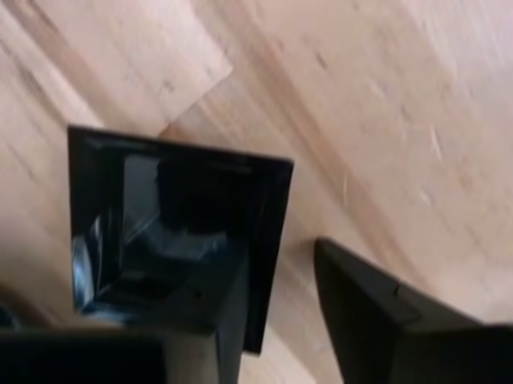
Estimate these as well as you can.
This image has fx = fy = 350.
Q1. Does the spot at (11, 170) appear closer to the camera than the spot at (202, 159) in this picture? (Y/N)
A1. N

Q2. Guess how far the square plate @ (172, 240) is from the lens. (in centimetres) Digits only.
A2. 11

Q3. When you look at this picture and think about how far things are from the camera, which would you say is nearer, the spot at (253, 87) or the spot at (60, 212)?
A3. spot at (253, 87)

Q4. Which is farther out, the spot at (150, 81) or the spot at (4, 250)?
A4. spot at (4, 250)

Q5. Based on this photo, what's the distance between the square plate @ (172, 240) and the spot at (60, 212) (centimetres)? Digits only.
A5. 4

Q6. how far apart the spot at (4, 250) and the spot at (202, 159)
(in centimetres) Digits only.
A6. 9

